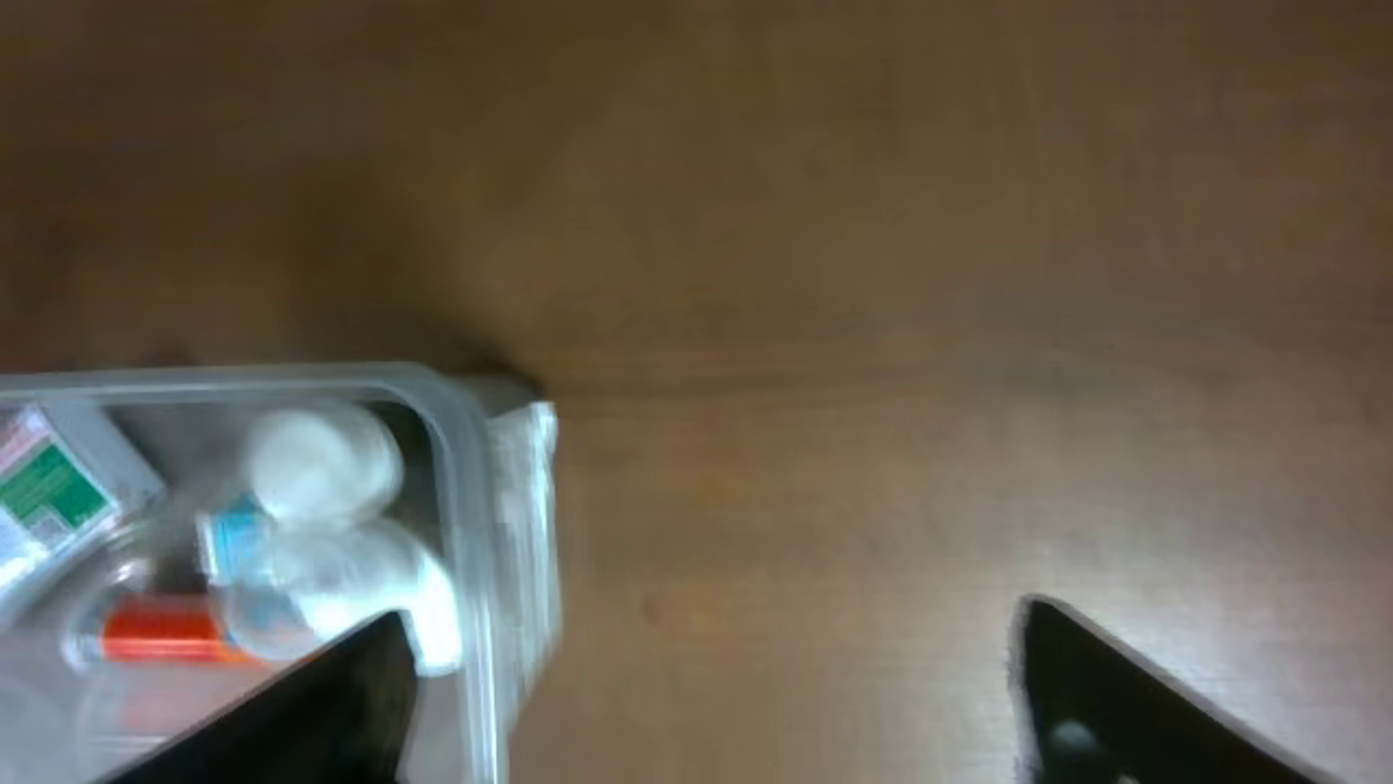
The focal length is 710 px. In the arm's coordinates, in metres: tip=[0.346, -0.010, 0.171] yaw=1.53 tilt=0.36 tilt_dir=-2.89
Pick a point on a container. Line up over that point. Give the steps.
Container: pixel (471, 425)
Where the gripper would land: (743, 440)
Gap right in the image ~ -0.071 m
Gap up in the image ~ 0.017 m
Image right, in the arm's axes = (cos(yaw), sin(yaw)) = (cos(1.53), sin(1.53)) = (0.041, 0.999)
Image up, in the arm's axes = (-sin(yaw), cos(yaw)) = (-0.999, 0.041)
Move = gap right * image right + gap up * image up = -0.071 * (0.041, 0.999) + 0.017 * (-0.999, 0.041) = (-0.020, -0.070) m
Target = tip + move = (0.346, -0.010) + (-0.020, -0.070) = (0.326, -0.080) m
Distance to move = sqrt((-0.020)**2 + (-0.070)**2) = 0.073 m
Lined up before the move (within 0.02 m)? 0.073 >= 0.02, so no
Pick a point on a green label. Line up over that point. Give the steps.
Green label: pixel (46, 486)
Where the gripper would land: (743, 440)
Gap right in the image ~ -0.271 m
Gap up in the image ~ -0.019 m
Image right, in the arm's axes = (cos(yaw), sin(yaw)) = (cos(1.53), sin(1.53)) = (0.041, 0.999)
Image up, in the arm's axes = (-sin(yaw), cos(yaw)) = (-0.999, 0.041)
Move = gap right * image right + gap up * image up = -0.271 * (0.041, 0.999) + (-0.019) * (-0.999, 0.041) = (0.008, -0.272) m
Target = tip + move = (0.346, -0.010) + (0.008, -0.272) = (0.354, -0.282) m
Distance to move = sqrt(0.008**2 + (-0.272)**2) = 0.272 m
Lined up before the move (within 0.02 m)? 0.272 >= 0.02, so no
